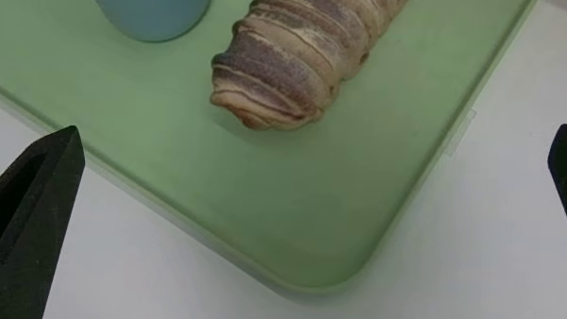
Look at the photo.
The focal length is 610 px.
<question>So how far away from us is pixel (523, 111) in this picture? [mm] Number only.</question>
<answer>334</answer>
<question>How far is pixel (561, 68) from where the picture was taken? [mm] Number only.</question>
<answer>342</answer>
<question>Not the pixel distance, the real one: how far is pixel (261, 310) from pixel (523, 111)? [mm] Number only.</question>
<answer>175</answer>
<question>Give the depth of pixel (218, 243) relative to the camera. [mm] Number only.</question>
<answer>314</answer>
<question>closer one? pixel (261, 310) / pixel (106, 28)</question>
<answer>pixel (261, 310)</answer>
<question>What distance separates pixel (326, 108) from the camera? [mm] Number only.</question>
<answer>332</answer>
